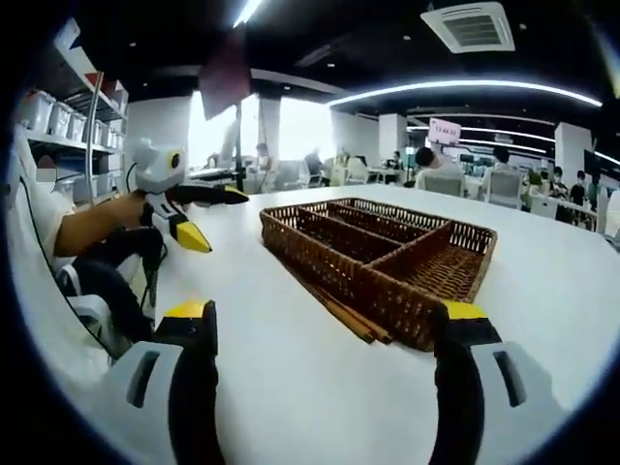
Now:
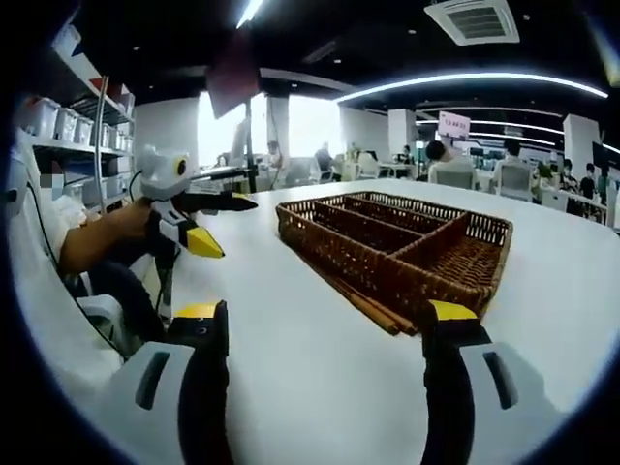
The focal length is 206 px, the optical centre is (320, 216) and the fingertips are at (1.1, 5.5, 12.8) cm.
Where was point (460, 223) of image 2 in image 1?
[443, 232]
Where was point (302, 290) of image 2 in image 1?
[282, 296]
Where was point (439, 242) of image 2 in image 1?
[418, 252]
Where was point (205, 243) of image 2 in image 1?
[194, 238]
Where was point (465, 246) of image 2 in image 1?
[447, 255]
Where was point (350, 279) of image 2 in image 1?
[328, 286]
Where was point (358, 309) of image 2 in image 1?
[335, 316]
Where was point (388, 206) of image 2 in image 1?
[372, 214]
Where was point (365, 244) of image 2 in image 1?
[343, 253]
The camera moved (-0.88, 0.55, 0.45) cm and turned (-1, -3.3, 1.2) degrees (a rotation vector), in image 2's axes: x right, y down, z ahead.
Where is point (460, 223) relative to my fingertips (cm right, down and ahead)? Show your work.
Match in image 1: (443, 232)
Lens distortion: too large to triangulate
Depth by eye: about 27.7 cm
Right of the camera: about 22.6 cm
Down from the camera: about 1.1 cm
Offset = (right, down, depth) - fingertips = (22.6, 1.1, 27.7) - (1.1, 5.5, 12.8) = (21.5, -4.4, 14.9) cm
Between the fingers? no
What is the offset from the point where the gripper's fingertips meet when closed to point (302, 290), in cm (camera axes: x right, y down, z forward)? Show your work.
Match in image 1: (282, 296)
Lens distortion: small
Corrected for the turn = (282, 296) rotated by (1, 3.3, -1.2) degrees = (296, 292)
Disparity in x = 296 - 302 = -6 px, too small to triangulate
Depth by eye: about 21.2 cm
Right of the camera: about -1.9 cm
Down from the camera: about 7.9 cm
Offset = (right, down, depth) - fingertips = (-1.9, 7.9, 21.2) - (1.1, 5.5, 12.8) = (-3.0, 2.4, 8.4) cm
Between the fingers? no
